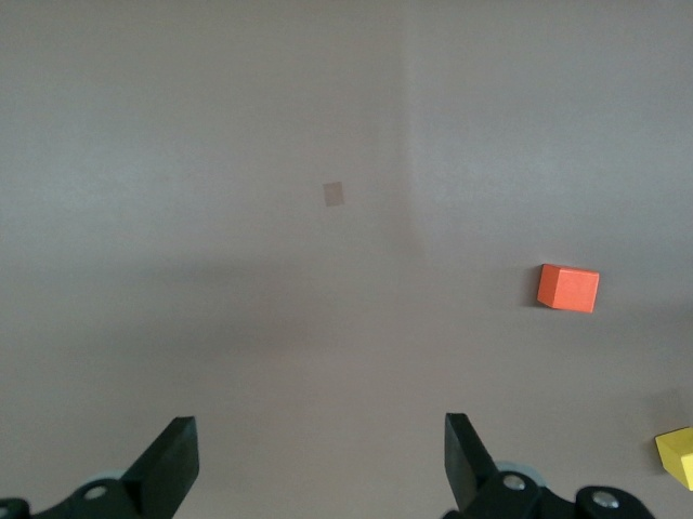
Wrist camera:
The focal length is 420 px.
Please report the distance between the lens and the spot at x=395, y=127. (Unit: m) 0.519
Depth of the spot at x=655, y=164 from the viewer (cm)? 51.5
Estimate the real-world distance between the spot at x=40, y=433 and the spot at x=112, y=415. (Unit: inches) 4.2
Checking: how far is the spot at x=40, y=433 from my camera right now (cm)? 58.6
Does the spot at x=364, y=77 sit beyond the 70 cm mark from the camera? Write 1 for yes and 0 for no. 0
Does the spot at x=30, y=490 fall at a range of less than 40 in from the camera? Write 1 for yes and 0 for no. 1
